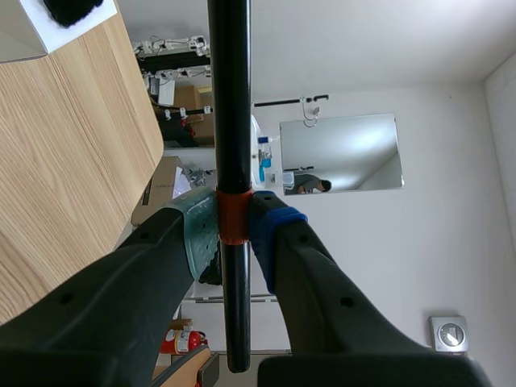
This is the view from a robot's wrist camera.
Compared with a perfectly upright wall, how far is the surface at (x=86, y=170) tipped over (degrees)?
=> 90°
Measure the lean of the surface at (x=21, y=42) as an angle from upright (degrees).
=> 1°
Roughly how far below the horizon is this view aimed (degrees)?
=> 7°
